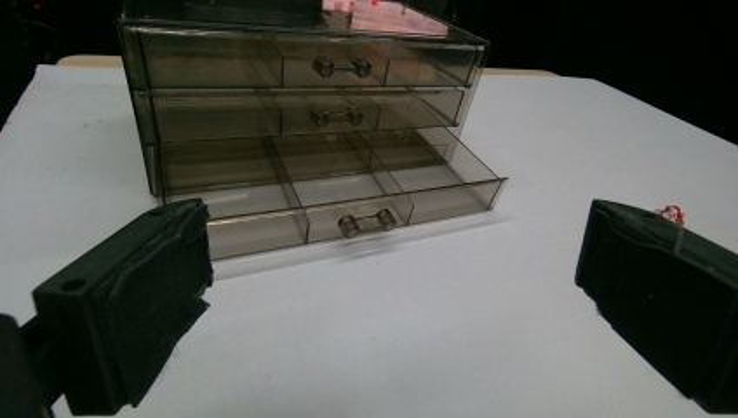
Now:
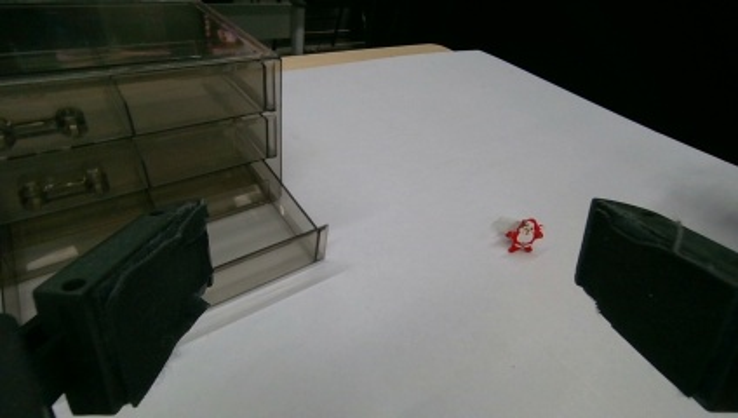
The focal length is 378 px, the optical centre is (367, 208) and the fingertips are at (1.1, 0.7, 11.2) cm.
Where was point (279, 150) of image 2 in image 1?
[463, 121]
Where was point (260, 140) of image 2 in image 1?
[442, 110]
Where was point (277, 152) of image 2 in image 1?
[461, 122]
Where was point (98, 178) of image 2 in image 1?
[356, 112]
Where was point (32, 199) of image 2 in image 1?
[318, 119]
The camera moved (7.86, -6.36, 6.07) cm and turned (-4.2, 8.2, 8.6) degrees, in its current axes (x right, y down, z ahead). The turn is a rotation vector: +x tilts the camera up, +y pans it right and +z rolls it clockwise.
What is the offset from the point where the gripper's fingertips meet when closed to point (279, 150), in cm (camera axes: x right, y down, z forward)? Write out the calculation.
Match in image 1: (463, 121)
Lens distortion: small
With the camera's turn undone = (463, 121) rotated by (4.2, -8.2, -8.6) degrees = (393, 84)
Parallax in x = 393 − 279 = 114 px
Pixels from centre = 393 − 367 = 26 px
Depth = (focal length × move right − pixels from centre × move ahead) / parallax = (378 × 7.86 − 26 × 6.07) / 114 = (2971.08 − 157.82) / 114 = 2813.26 / 114 = 24.7 cm
Right of the camera = (x − centre x) × depth / focal length = (279 − 367) × 24.7 / 378 = -5.8 cm
Down from the camera = (y − centre y) × depth / focal length = (150 − 208) × 24.7 / 378 = -3.8 cm
From the fingertips = (right, down, depth) − fingertips = (-5.8, -3.8, 24.7) − (1.1, 0.7, 11.2) = (-6.9, -4.5, 13.5) cm
Would the fingertips close on that exact spot? no
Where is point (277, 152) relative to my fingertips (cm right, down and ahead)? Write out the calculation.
Match in image 1: (461, 122)
Lens distortion: small
With the camera's turn undone = (461, 122) rotated by (4.2, -8.2, -8.6) degrees = (391, 86)
Parallax in x = 391 − 277 = 114 px
Pixels from centre = 391 − 367 = 24 px
Depth = (focal length × move right − pixels from centre × move ahead) / parallax = (378 × 7.86 − 24 × 6.07) / 114 = (2971.08 − 145.68) / 114 = 2825.4 / 114 = 24.8 cm
Right of the camera = (x − centre x) × depth / focal length = (277 − 367) × 24.8 / 378 = -5.9 cm
Down from the camera = (y − centre y) × depth / focal length = (152 − 208) × 24.8 / 378 = -3.7 cm
From the fingertips = (right, down, depth) − fingertips = (-5.9, -3.7, 24.8) − (1.1, 0.7, 11.2) = (-7.0, -4.4, 13.6) cm
Would the fingertips close on that exact spot? no
